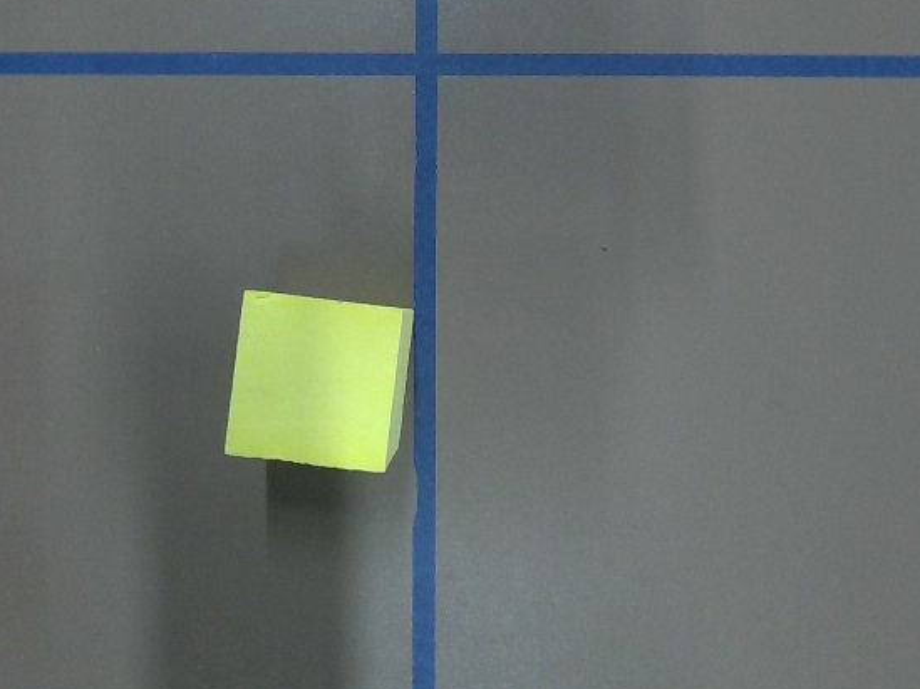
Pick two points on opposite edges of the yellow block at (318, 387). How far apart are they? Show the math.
True size ≈ 6.1 cm
Opposite edges: (310, 464), (329, 301)
Size in pixels = √((329 − 310)² + (464 − 301)²) = 164 px
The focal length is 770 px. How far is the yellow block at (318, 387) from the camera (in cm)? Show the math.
Depth = focal length × true size / size in pixels = 770 × 6.1 / 164 = 28.6 cm
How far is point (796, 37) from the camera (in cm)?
35.3
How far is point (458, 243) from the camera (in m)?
0.351
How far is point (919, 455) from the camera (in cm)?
35.3
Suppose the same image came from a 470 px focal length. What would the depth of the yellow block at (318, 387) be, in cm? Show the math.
Depth = focal length × true size / size in pixels = 470 × 6.1 / 164 = 17.5 cm
